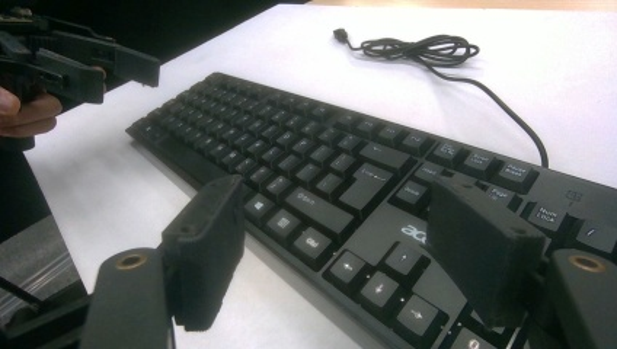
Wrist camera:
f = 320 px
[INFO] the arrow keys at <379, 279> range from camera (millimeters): 147
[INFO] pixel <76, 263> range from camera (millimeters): 227
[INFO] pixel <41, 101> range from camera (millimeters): 276
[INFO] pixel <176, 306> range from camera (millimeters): 67
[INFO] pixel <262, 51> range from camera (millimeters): 461
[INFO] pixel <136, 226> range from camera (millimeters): 243
